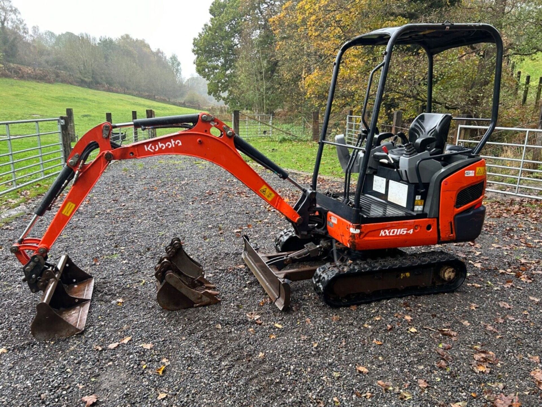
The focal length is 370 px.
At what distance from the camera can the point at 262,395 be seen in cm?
283

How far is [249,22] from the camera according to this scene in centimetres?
3042

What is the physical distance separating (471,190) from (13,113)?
104ft

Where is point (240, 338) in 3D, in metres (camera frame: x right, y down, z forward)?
(-0.29, 1.28, 3.51)

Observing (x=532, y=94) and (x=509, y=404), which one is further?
(x=532, y=94)

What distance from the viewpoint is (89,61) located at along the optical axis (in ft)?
161

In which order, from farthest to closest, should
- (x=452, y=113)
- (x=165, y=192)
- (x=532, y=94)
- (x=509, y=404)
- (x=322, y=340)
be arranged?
(x=532, y=94), (x=452, y=113), (x=165, y=192), (x=322, y=340), (x=509, y=404)

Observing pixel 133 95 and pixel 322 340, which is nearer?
pixel 322 340

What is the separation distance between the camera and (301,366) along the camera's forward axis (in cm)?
315

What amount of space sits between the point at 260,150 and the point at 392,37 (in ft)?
41.6

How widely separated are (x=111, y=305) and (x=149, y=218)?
311 centimetres

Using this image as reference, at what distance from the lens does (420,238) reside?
4.13 m

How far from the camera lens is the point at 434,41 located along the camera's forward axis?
4.75 metres

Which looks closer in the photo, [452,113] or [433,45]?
[433,45]

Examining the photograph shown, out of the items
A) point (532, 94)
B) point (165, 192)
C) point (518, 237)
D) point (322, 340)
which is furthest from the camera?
point (532, 94)

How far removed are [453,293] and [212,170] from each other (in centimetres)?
862

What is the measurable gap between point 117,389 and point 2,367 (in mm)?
1063

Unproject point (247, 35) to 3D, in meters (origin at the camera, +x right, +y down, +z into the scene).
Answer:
(-1.85, -13.48, 29.66)

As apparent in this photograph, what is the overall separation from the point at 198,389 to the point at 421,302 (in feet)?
8.58

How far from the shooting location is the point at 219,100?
40.1 m

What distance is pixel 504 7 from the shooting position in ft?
38.7

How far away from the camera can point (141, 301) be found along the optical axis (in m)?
4.10

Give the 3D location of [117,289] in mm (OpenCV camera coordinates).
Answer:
(-1801, 1009, 4324)
